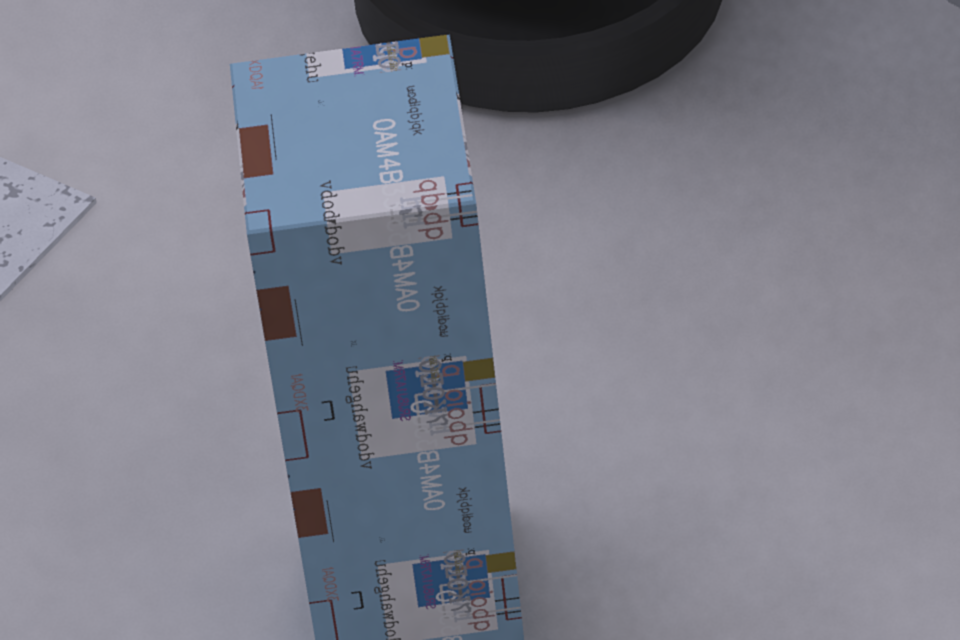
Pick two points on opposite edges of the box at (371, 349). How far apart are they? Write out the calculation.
Real size: about 6.4 cm
Opposite edges: (268, 361), (490, 336)
Apparent size = sqrt((490 - 268)^2 + (361 - 336)^2) = 223 px
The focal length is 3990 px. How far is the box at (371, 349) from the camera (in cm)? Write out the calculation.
Distance = focal length * real size / apparent size = 3990 * 6.4 / 223 = 114.5 cm
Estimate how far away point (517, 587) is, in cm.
123.7
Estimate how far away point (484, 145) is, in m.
1.439
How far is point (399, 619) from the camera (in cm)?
124.2
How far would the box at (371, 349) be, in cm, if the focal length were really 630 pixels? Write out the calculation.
Distance = focal length * real size / apparent size = 630 * 6.4 / 223 = 18.1 cm
